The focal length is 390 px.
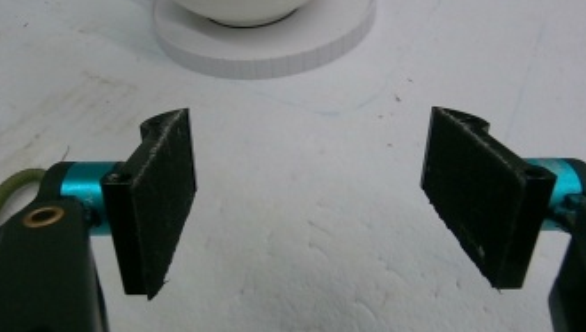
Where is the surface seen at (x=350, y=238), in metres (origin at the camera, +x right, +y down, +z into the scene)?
(0.026, 0.032, 0.173)

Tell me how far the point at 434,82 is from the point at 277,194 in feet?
0.405

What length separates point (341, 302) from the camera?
0.156 meters

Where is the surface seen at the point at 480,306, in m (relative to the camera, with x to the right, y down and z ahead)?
(0.072, 0.054, 0.152)

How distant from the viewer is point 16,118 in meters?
0.231

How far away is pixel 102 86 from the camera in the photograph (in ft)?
0.805

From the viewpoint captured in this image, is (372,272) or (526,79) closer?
(372,272)

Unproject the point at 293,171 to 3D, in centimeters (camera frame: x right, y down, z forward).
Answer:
(0.0, 0.3, 19.8)

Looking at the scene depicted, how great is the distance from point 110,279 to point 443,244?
144mm

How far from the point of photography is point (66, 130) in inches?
8.76

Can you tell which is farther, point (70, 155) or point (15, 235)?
point (70, 155)

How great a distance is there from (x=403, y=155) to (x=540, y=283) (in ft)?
0.263

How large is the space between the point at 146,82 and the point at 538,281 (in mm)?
235

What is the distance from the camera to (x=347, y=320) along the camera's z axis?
0.151m

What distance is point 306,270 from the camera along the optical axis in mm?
165

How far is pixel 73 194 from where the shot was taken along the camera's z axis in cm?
8.0

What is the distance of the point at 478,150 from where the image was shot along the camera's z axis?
0.088 m

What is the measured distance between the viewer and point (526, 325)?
0.147 metres

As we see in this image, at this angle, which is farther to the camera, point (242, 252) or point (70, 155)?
point (70, 155)

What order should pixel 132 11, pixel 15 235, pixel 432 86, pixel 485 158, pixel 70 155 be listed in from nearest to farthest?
pixel 15 235
pixel 485 158
pixel 70 155
pixel 432 86
pixel 132 11

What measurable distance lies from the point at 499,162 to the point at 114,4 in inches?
12.96

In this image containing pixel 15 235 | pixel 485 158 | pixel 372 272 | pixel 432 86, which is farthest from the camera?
pixel 432 86

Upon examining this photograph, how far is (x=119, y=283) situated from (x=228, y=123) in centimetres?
10.2
